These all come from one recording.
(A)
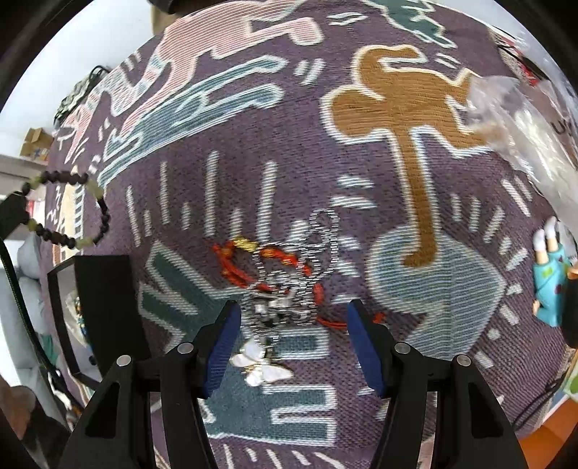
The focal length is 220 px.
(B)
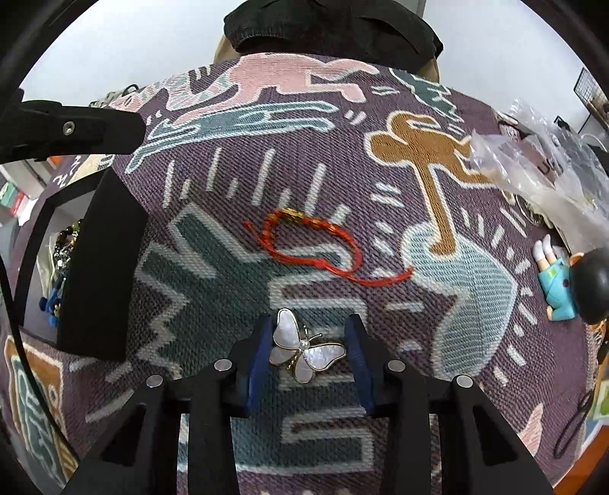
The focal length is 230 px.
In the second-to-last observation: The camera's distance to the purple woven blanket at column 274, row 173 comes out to 13.1 cm.
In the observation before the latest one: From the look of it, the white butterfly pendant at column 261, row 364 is 12.9 cm from the camera.
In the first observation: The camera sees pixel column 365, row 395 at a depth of 11.9 cm.
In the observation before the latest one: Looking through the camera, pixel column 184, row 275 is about 14.1 cm away.
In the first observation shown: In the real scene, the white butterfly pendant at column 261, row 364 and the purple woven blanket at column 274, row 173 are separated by 12.2 cm, point to point.
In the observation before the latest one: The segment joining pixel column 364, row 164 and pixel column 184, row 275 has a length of 13.8 cm.
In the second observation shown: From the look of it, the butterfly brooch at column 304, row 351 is 11.8 cm from the camera.
